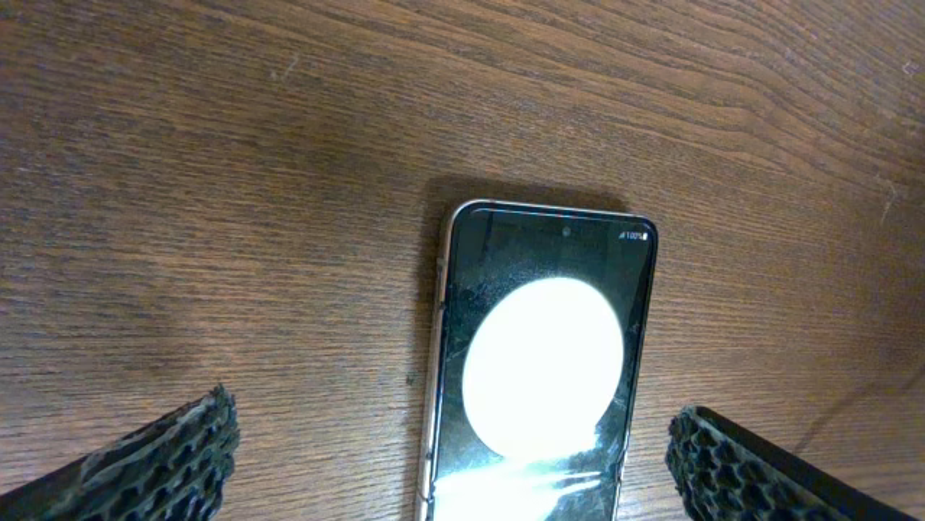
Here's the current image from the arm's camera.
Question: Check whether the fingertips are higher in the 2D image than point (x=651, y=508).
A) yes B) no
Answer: A

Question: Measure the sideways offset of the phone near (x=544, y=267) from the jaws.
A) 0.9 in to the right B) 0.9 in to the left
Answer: A

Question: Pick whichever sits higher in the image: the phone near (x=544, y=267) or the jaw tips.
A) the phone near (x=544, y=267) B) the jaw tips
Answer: A

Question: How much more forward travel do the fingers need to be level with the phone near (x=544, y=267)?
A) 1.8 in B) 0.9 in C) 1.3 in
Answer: A

